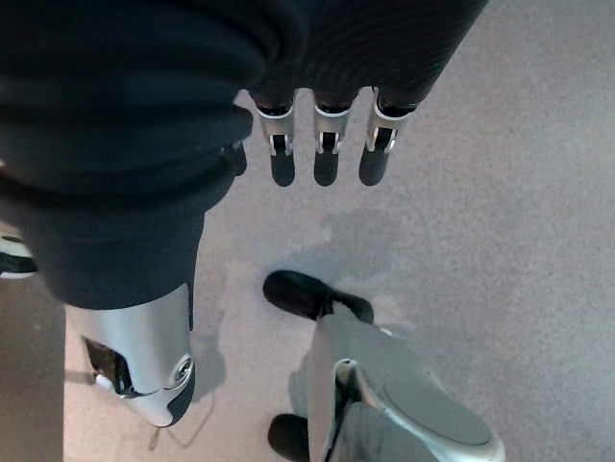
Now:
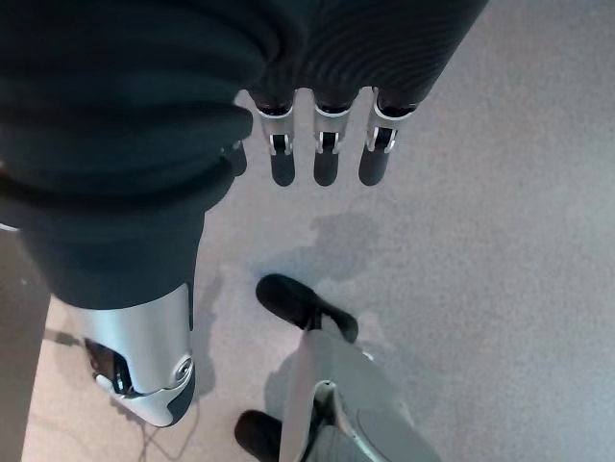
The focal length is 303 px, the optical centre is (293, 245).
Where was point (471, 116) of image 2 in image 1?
[446, 73]
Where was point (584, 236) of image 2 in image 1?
[589, 170]
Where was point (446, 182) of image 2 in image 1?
[434, 144]
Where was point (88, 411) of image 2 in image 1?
[121, 443]
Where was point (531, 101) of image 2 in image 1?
[505, 45]
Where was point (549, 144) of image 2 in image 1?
[532, 85]
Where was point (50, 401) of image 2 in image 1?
[82, 440]
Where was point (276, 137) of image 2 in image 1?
on the gripper
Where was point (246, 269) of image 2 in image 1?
[249, 272]
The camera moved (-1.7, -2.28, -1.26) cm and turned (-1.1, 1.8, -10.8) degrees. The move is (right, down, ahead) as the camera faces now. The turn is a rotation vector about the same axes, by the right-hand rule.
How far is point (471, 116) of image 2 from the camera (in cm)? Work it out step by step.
Match in image 1: (446, 73)
Lens distortion: small
Corrected for the turn = (446, 73) rotated by (1.1, -1.8, 10.8) degrees = (465, 99)
Parallax in y = 99 - 116 = -17 px
Pixels from centre = 99 - 245 = -146 px
Depth = (focal length * move down - pixels from centre * move ahead) / parallax = (303 * (-2.28) - (-146) * (-1.26)) / (-17) = (-690.84 - 183.96) / (-17) = -874.8 / (-17) = 51.5 cm
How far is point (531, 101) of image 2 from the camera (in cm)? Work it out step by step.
Match in image 1: (505, 45)
Lens distortion: small
Corrected for the turn = (505, 45) rotated by (1.1, -1.8, 10.8) degrees = (527, 83)
Parallax in y = 83 - 101 = -18 px
Pixels from centre = 83 - 245 = -162 px
Depth = (focal length * move down - pixels from centre * move ahead) / parallax = (303 * (-2.28) - (-162) * (-1.26)) / (-18) = (-690.84 - 204.12) / (-18) = -894.96 / (-18) = 49.7 cm
